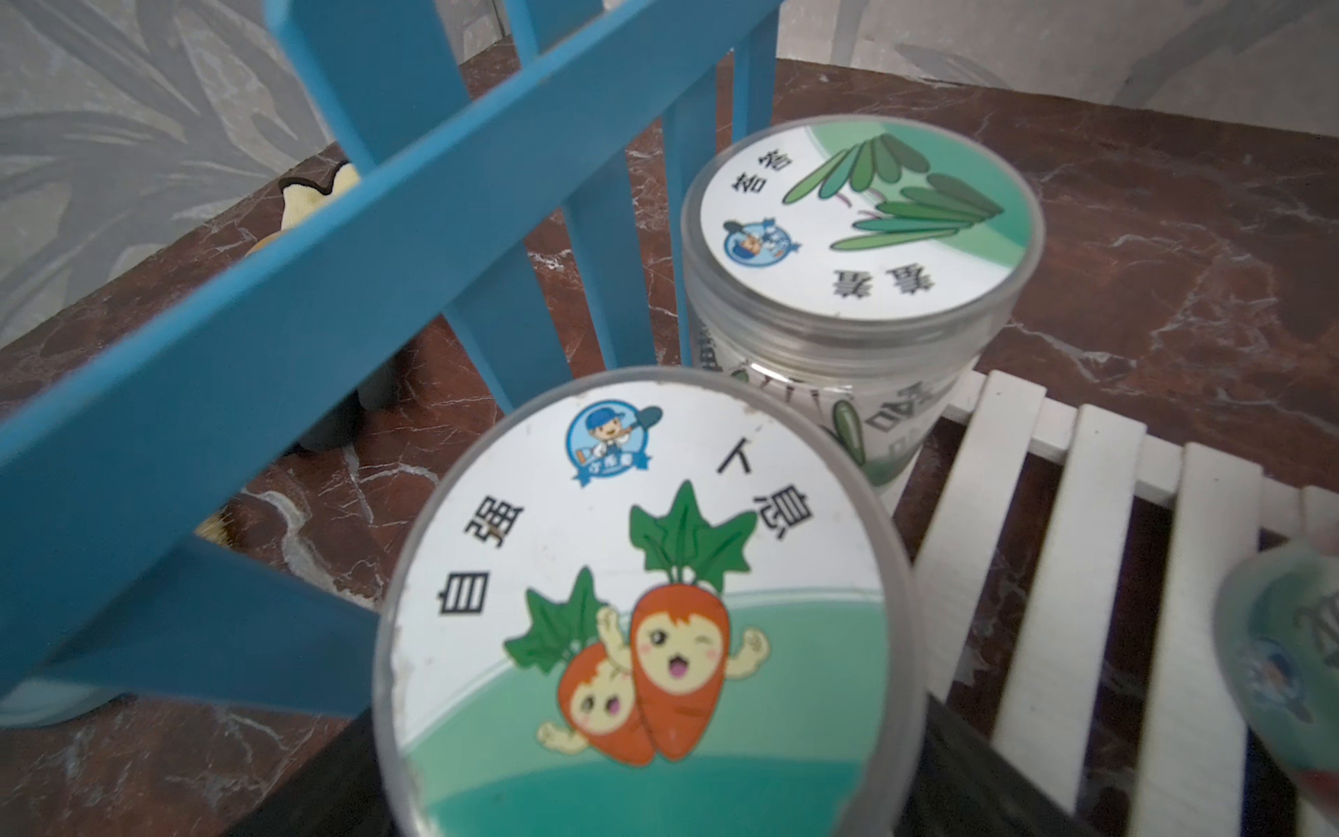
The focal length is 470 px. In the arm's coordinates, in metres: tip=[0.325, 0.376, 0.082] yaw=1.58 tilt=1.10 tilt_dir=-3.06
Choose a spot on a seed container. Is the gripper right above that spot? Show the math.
Seed container: pixel (637, 602)
Where the gripper would land: (657, 690)
Offset right in the image: about 0.002 m
Offset up in the image: about 0.005 m
Image right, in the arm's axes = (cos(yaw), sin(yaw)) = (cos(1.58), sin(1.58)) = (-0.009, 1.000)
Image up, in the arm's axes = (-sin(yaw), cos(yaw)) = (-1.000, -0.009)
Move = offset right * image right + offset up * image up = 0.002 * (-0.009, 1.000) + 0.005 * (-1.000, -0.009) = (-0.005, 0.002) m
Goal = tip + move = (0.325, 0.376) + (-0.005, 0.002) = (0.320, 0.378) m
Length of the move = sqrt((-0.005)^2 + 0.002^2) = 0.005 m
Lined up (within 0.02 m)? 0.005 < 0.02, so yes
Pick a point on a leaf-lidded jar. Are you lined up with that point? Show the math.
Leaf-lidded jar: pixel (862, 217)
Where the gripper would land: (657, 690)
Offset right in the image: about 0.055 m
Offset up in the image: about 0.089 m
Image right, in the arm's axes = (cos(yaw), sin(yaw)) = (cos(1.58), sin(1.58)) = (-0.009, 1.000)
Image up, in the arm's axes = (-sin(yaw), cos(yaw)) = (-1.000, -0.009)
Move = offset right * image right + offset up * image up = 0.055 * (-0.009, 1.000) + 0.089 * (-1.000, -0.009) = (-0.089, 0.054) m
Goal = tip + move = (0.325, 0.376) + (-0.089, 0.054) = (0.236, 0.430) m
Length of the move = sqrt((-0.089)^2 + 0.054^2) = 0.104 m
Lined up (within 0.02 m)? 0.104 >= 0.02, so no
